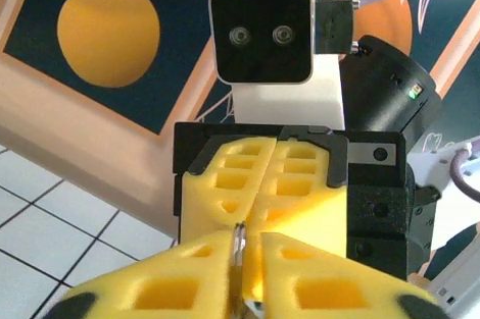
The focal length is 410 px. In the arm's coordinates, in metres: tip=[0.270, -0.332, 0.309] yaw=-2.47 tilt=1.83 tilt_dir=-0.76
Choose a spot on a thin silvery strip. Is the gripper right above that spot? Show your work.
Thin silvery strip: at (239, 250)
Going straight down, the gripper lands: below the image
Error right in the image ≈ -0.004 m
Error up in the image ≈ -0.006 m (as if seen from straight overhead; perspective puts the point's pixel above the landing spot)
Image right, in the arm's axes = (cos(yaw), sin(yaw)) = (cos(-2.47), sin(-2.47)) = (-0.783, -0.622)
Image up, in the arm's axes = (-sin(yaw), cos(yaw)) = (0.622, -0.783)
Move = error right × image right + error up × image up = -0.004 × (-0.783, -0.622) + (-0.006) × (0.622, -0.783) = (-0.001, 0.007) m
Target = tip + move = (0.270, -0.332) + (-0.001, 0.007) = (0.269, -0.325) m
Distance to move = √((-0.001)² + 0.007²) = 0.007 m
Lined up (within 0.02 m)? 0.007 < 0.02, so yes
